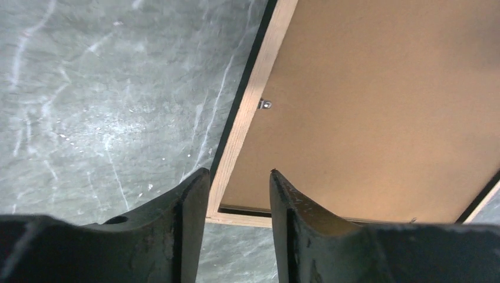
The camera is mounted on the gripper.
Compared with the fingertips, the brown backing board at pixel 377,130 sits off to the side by 15.1cm right.
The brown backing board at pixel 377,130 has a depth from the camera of 28.9cm.
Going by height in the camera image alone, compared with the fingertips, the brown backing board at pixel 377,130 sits higher.
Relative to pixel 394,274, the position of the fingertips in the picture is higher.
